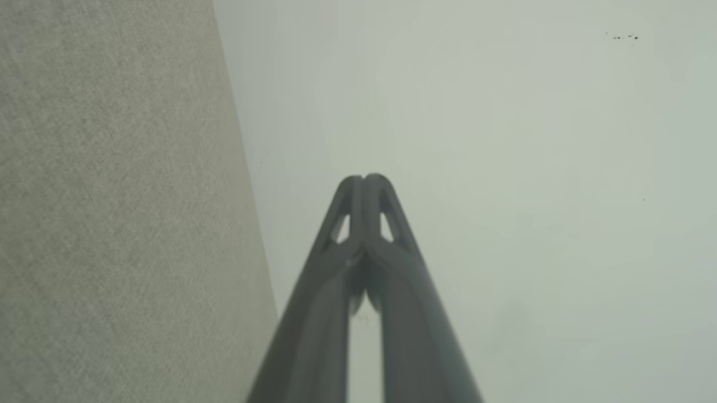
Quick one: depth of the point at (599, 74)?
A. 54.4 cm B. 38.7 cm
A. 54.4 cm
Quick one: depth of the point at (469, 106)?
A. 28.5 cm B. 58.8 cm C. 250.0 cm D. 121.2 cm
B. 58.8 cm
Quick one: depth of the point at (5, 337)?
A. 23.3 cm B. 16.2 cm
B. 16.2 cm
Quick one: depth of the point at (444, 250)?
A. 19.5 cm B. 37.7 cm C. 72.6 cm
C. 72.6 cm
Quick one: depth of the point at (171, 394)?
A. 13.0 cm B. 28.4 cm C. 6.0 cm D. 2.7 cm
B. 28.4 cm
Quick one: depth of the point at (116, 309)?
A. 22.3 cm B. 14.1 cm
A. 22.3 cm
